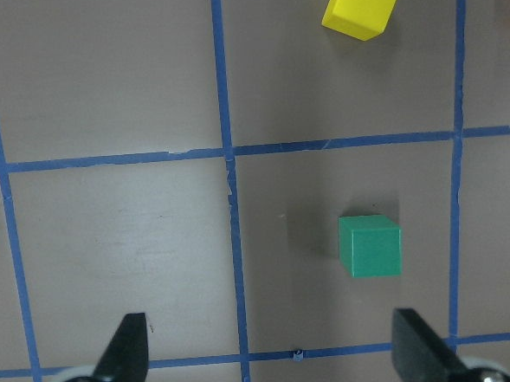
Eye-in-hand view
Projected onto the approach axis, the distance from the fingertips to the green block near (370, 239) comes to 22.5 cm.
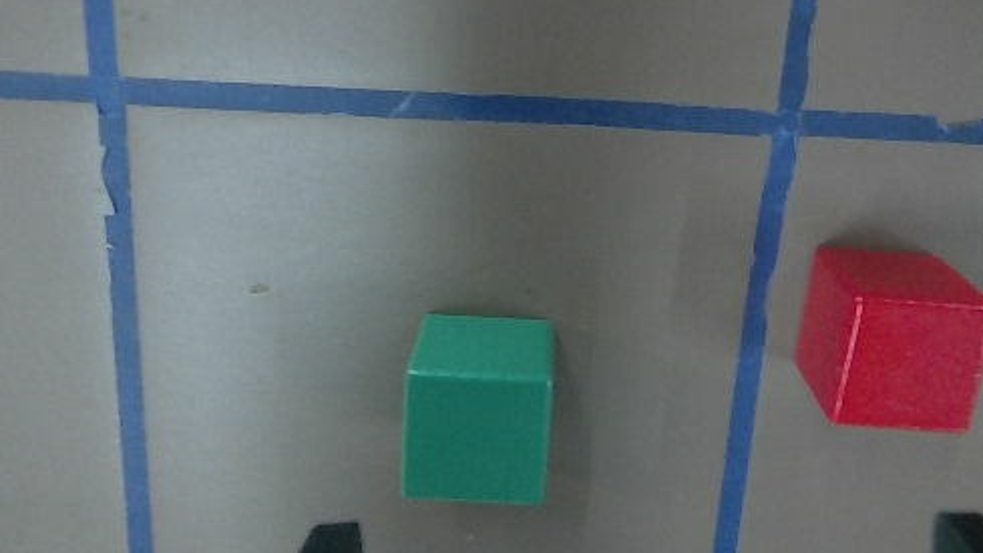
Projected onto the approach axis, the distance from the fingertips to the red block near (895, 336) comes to 15.1 cm.
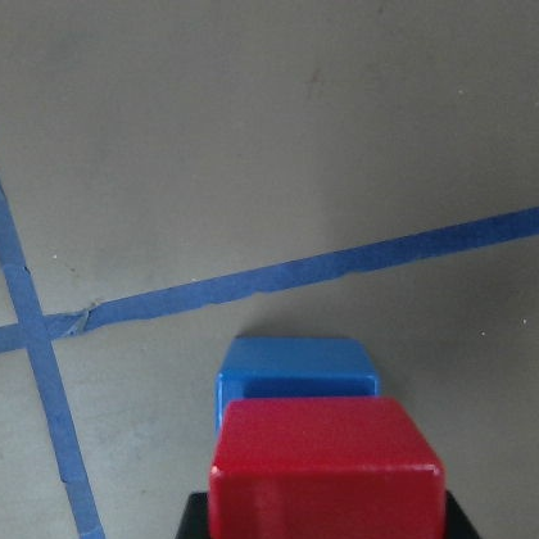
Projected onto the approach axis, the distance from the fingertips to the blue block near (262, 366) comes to 3.1 cm.
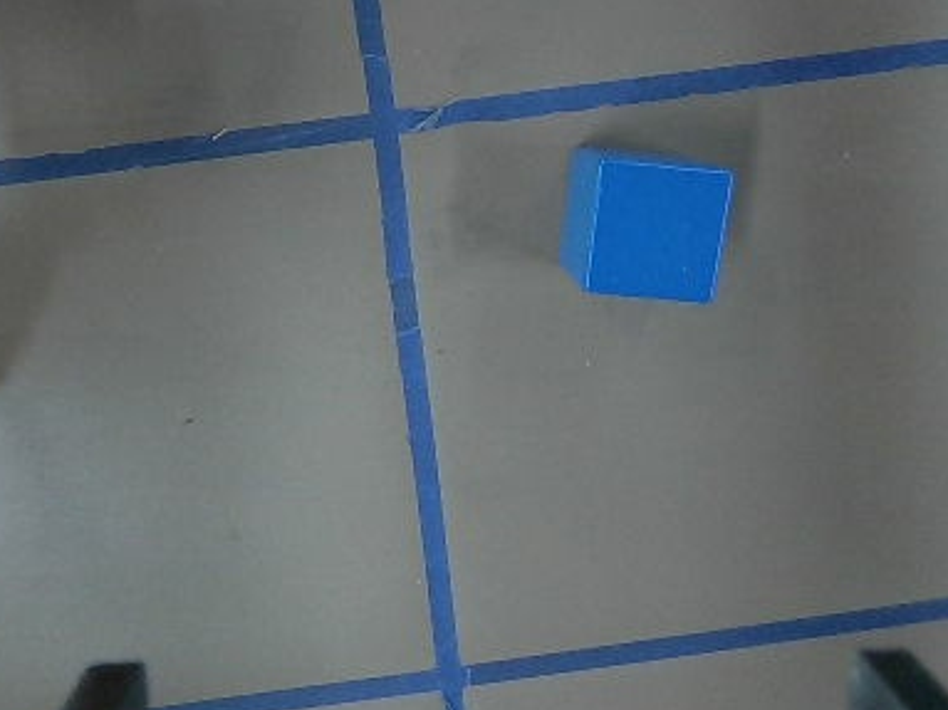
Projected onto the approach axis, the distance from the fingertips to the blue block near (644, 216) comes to 25.9 cm.
